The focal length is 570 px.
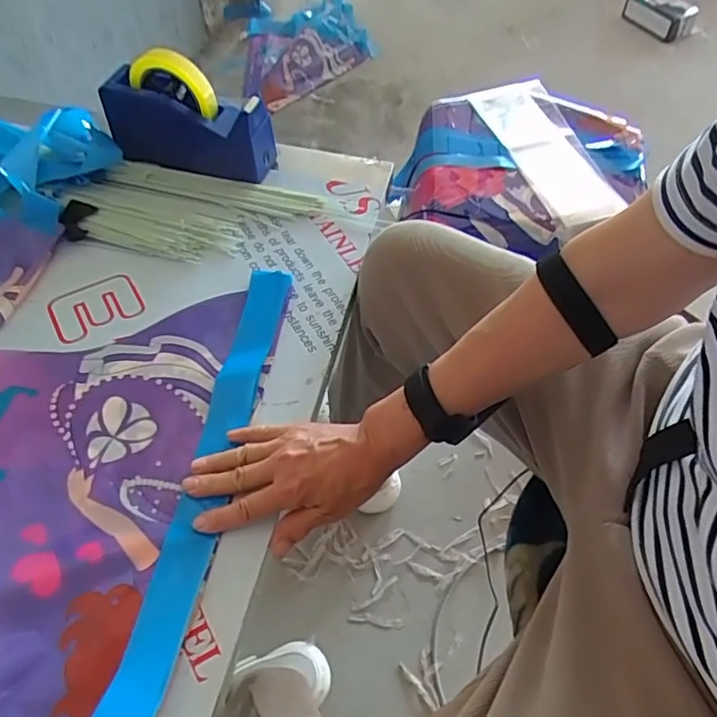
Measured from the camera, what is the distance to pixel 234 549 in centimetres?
48.4

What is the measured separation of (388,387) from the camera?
709mm

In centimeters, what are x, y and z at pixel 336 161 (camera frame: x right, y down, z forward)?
(-2.9, -26.6, 77.5)

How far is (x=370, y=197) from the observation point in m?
0.74

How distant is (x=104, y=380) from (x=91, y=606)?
21.7 centimetres

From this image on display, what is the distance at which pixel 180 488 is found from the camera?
51.2 cm

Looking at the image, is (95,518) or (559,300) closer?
(559,300)

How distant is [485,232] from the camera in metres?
0.74

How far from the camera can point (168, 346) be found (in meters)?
0.60

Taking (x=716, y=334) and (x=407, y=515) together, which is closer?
(x=716, y=334)

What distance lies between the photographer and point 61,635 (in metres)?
0.44

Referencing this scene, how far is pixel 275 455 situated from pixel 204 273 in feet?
0.89

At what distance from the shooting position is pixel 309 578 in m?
0.91

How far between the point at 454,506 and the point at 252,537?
1.842ft

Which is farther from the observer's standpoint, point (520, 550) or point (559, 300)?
point (520, 550)

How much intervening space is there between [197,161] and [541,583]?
0.61 metres

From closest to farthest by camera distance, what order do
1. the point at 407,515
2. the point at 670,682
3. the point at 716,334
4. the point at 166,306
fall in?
the point at 716,334, the point at 670,682, the point at 166,306, the point at 407,515

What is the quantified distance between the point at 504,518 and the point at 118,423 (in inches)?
26.57

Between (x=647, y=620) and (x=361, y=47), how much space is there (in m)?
1.88

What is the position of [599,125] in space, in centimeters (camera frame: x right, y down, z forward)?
(36.4, -35.3, 86.8)

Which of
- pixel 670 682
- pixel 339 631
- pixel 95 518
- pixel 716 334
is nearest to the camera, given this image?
pixel 716 334

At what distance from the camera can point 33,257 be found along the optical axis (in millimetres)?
654

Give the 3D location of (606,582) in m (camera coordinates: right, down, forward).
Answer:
(0.170, 0.154, 0.394)
